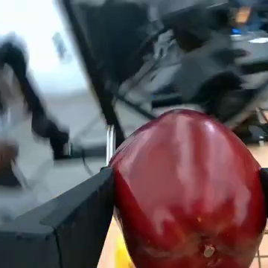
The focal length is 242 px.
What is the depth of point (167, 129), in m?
0.102
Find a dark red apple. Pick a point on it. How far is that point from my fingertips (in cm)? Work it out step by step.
Where the fingertips would meet: pixel (191, 176), depth ≈ 10.9 cm
Dark red apple: pixel (187, 189), depth ≈ 8.9 cm
Forward = object depth − fingertip depth = 8.9 − 10.9 = -2.0 cm
Right of the fingertips ≈ -0.3 cm
Down from the fingertips ≈ 0.1 cm
Distance = √(forward² + right² + down²) = √((-2.0)² + (-0.3)² + 0.1²) = 2.0 cm
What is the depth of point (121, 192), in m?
0.096
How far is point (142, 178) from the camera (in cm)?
9.3
